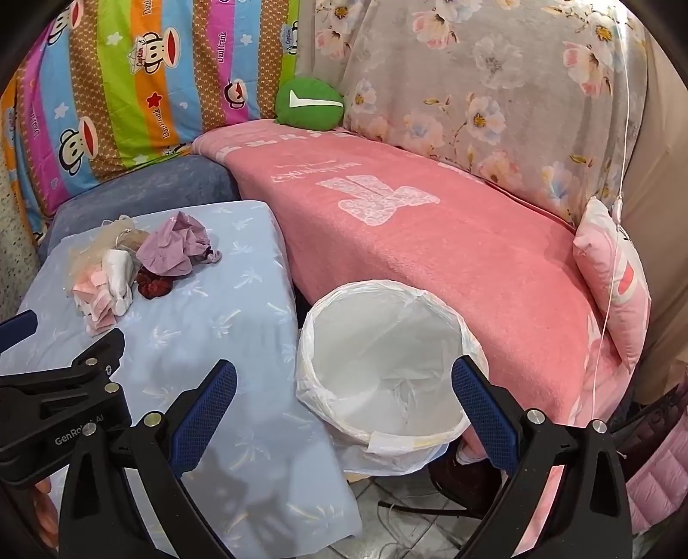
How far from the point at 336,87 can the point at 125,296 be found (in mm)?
1333

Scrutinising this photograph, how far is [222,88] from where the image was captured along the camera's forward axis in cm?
81.7

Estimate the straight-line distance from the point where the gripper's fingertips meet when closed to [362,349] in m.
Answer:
0.37

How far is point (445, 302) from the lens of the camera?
1.258 ft

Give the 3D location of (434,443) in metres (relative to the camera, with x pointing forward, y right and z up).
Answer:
(0.230, 0.092, -0.159)

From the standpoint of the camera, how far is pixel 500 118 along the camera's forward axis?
646 mm

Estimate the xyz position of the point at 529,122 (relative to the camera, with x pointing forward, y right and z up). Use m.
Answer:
(0.579, 0.594, 0.539)

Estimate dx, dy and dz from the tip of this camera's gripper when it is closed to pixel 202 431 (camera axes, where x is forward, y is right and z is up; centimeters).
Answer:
(-5.4, -5.2, -1.4)

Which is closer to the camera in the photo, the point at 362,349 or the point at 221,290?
the point at 221,290

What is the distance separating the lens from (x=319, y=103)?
1.07 metres

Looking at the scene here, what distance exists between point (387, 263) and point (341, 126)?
1.10 metres

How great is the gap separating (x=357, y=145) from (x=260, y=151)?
381 millimetres

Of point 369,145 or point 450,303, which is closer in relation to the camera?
point 450,303

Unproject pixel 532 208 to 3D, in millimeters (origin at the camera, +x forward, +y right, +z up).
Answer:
(720, 642, 276)

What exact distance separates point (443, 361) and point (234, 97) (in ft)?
4.20

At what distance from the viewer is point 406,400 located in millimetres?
493

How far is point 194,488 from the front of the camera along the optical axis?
174 millimetres

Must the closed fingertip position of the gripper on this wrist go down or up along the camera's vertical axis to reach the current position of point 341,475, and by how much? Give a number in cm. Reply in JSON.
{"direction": "down", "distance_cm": 15.1}

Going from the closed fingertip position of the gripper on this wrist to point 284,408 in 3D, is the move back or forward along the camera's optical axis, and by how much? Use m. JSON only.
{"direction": "forward", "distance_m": 0.133}

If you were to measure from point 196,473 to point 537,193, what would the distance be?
1079mm

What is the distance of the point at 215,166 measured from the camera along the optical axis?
2.613 ft

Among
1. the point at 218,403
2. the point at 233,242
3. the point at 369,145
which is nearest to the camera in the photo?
the point at 218,403

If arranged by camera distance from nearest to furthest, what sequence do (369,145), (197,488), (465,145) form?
(197,488) < (465,145) < (369,145)

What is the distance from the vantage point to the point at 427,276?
1.315 ft

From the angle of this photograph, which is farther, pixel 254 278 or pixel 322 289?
pixel 322 289

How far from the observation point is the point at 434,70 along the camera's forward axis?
699 mm

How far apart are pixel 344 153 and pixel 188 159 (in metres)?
0.65
